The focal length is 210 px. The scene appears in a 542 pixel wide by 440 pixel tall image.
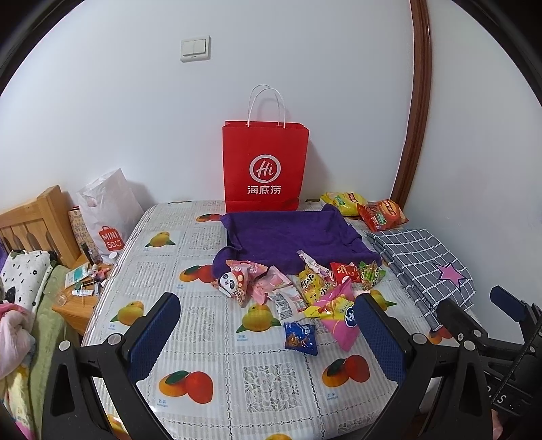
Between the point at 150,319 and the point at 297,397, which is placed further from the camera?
the point at 297,397

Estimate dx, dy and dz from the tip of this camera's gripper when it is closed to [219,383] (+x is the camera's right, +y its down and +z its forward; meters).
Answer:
(-0.068, 0.180, 0.110)

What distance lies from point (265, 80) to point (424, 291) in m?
0.695

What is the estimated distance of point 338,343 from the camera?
11.56 inches

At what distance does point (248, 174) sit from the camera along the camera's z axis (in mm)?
551

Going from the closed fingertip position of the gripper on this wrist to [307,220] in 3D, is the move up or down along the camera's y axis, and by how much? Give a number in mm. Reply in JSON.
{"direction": "up", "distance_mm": 78}

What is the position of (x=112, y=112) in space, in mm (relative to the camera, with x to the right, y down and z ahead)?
(-507, -406, 456)

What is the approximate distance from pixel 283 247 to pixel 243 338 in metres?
0.257

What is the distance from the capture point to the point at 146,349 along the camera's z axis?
67 mm

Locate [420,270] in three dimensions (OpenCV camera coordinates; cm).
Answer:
(38.6, 8.7, 41.1)

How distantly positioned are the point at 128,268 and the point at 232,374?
1.122 feet

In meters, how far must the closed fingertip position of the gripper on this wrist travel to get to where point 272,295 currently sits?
0.254

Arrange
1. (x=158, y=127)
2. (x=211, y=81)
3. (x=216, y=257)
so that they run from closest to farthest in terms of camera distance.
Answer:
(x=216, y=257) → (x=211, y=81) → (x=158, y=127)

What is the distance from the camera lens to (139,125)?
50.9 cm

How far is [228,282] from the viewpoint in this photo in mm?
363

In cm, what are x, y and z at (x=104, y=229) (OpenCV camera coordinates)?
(-54.3, -2.0, 54.6)

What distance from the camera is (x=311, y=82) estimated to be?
0.502 metres

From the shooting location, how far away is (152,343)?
73 millimetres

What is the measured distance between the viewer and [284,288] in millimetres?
392

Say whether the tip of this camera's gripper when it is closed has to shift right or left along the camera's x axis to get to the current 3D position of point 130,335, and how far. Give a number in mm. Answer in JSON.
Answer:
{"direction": "left", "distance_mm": 56}

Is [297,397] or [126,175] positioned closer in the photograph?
[297,397]

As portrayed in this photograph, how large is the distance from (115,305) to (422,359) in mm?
464

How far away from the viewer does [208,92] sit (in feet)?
1.618

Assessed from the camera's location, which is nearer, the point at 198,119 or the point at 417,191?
the point at 198,119

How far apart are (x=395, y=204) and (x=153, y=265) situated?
0.770 m

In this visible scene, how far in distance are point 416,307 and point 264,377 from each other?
0.351 metres

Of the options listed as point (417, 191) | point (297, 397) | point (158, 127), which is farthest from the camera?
point (417, 191)
